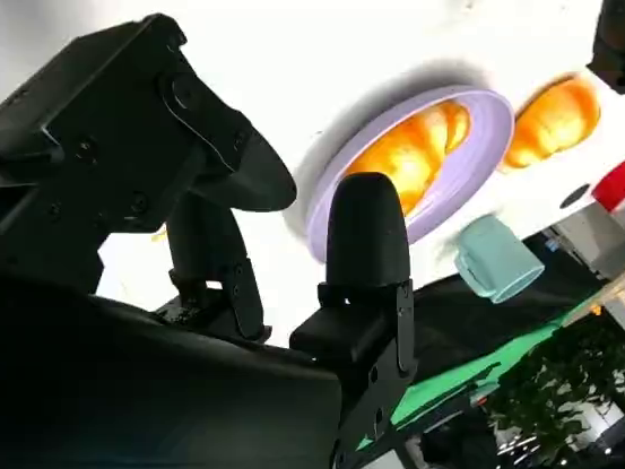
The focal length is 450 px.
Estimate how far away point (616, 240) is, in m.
2.078
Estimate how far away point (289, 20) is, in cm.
20.6
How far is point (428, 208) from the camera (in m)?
0.432
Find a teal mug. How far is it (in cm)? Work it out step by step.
Pixel: (494, 262)
Endpoints: (463, 230), (521, 290)
Apparent size = √((521 - 463)² + (290 - 230)²) = 83 px
Physical size ≈ 10.8 cm
Depth = focal length · physical size / apparent size = 450 · 10.8 / 83 = 58.6 cm
